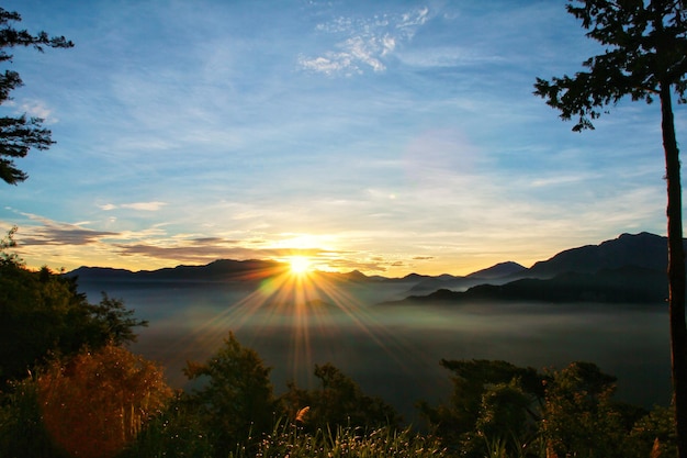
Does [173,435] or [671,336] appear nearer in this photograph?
[173,435]

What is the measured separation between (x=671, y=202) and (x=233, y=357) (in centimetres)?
3655

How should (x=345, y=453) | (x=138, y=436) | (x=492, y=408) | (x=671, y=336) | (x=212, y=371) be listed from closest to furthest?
(x=345, y=453) < (x=138, y=436) < (x=671, y=336) < (x=492, y=408) < (x=212, y=371)

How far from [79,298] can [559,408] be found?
35265 mm

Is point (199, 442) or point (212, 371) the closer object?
point (199, 442)

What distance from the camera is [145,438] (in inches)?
436

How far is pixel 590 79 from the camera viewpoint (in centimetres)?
1950

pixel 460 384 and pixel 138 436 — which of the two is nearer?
pixel 138 436

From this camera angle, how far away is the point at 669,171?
18391 millimetres

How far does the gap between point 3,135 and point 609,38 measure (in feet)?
91.9

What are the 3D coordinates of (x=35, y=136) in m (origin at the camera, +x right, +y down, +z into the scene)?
(-15.77, -4.72, 25.97)

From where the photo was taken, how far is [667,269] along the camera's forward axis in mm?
17969

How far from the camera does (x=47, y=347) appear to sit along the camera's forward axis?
33.2 meters

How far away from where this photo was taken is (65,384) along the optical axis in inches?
516

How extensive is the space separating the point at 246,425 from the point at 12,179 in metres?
24.2

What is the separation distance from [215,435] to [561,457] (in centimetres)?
2051

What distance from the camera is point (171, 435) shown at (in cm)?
1133

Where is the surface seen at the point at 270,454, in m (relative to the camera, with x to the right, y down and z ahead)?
(-1.39, 4.30, 9.69)

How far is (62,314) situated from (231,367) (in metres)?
14.9

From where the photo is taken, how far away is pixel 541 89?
20141 millimetres

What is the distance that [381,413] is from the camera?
47156 mm

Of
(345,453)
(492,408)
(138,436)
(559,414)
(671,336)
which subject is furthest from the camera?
(492,408)

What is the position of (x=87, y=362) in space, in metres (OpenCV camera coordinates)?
(-7.37, 3.85, 14.58)
